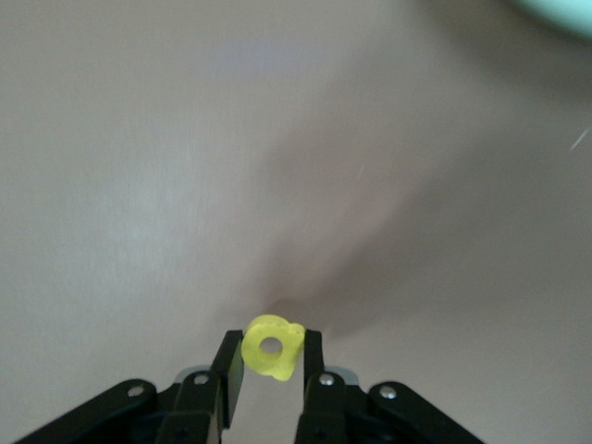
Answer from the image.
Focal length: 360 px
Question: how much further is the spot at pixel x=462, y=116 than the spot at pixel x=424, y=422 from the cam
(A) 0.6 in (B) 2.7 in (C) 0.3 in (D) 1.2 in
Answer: B

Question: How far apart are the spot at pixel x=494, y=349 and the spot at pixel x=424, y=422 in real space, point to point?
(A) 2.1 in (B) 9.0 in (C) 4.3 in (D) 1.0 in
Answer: C

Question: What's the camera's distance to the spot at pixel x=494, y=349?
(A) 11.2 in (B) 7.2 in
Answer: B

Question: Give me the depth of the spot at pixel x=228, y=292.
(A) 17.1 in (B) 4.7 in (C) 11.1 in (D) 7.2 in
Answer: D

